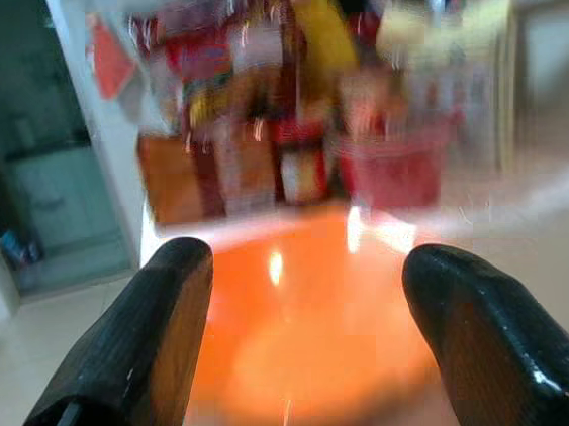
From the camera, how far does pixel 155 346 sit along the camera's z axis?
0.199ft

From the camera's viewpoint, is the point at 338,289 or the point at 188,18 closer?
the point at 338,289

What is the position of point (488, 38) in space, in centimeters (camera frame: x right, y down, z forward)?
(23.7, -20.2, 48.2)

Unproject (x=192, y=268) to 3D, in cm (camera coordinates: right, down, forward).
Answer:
(-1.8, 1.1, 8.2)

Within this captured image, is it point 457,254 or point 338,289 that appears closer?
point 457,254

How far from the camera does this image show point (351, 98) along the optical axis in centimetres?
49.2

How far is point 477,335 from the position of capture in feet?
0.233

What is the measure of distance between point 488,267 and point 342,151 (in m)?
0.397

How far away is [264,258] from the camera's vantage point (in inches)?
12.60

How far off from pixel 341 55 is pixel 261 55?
121 mm

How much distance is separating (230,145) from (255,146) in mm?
31

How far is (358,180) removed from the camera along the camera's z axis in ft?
1.536

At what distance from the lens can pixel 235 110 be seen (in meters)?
0.521

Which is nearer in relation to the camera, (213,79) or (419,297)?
(419,297)

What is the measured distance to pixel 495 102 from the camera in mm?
508

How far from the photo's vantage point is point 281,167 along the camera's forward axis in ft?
1.719

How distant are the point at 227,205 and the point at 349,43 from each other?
27.1 cm

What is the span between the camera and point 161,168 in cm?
51.6

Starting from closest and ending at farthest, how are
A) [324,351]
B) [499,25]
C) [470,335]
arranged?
[470,335]
[324,351]
[499,25]

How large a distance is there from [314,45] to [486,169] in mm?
280

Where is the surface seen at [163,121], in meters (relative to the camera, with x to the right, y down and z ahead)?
(-0.158, -0.119, 0.540)

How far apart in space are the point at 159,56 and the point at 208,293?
1.505 feet

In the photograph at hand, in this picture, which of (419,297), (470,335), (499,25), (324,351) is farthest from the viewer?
(499,25)
